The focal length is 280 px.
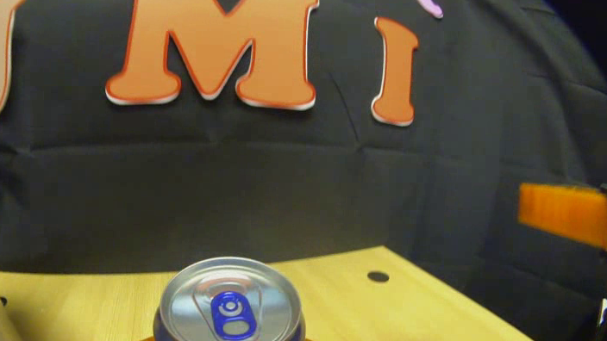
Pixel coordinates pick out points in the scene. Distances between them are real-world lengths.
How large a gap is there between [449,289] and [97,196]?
2.761 ft

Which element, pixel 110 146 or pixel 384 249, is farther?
pixel 384 249

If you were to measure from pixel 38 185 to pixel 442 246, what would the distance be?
1.205 meters

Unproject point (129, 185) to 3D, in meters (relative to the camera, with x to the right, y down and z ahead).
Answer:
(-0.291, 0.023, 0.400)

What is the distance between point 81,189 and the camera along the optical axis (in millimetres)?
358

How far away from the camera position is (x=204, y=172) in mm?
460

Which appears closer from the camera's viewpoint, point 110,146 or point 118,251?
point 110,146

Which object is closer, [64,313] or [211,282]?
[211,282]

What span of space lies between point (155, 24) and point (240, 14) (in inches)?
5.58

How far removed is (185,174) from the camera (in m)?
0.444

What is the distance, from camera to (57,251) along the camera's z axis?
14.32 inches

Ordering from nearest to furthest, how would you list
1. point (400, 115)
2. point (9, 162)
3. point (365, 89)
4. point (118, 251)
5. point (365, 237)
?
point (9, 162) < point (118, 251) < point (365, 89) < point (400, 115) < point (365, 237)

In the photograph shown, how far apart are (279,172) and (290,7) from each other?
0.368 m

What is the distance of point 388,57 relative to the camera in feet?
1.829

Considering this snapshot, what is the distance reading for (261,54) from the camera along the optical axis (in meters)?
0.436

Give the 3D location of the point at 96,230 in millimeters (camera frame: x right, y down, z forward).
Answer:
(-379, 119, 393)

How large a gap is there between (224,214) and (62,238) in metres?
0.337

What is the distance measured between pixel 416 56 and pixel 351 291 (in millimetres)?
648

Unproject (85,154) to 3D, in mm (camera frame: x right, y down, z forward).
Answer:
(-346, -43, 348)

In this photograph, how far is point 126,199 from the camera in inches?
15.92

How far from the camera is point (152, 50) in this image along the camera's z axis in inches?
13.79

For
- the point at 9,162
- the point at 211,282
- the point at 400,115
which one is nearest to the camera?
the point at 211,282

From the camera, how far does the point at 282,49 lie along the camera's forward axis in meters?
0.451
